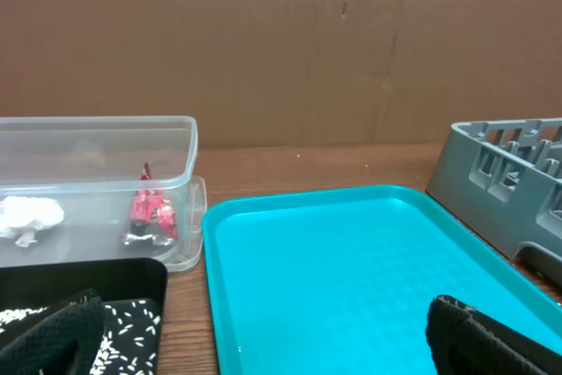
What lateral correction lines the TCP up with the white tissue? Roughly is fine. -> left 203 millimetres
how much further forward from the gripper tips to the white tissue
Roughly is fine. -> 173 millimetres
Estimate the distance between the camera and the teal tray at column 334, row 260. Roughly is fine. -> 360 millimetres
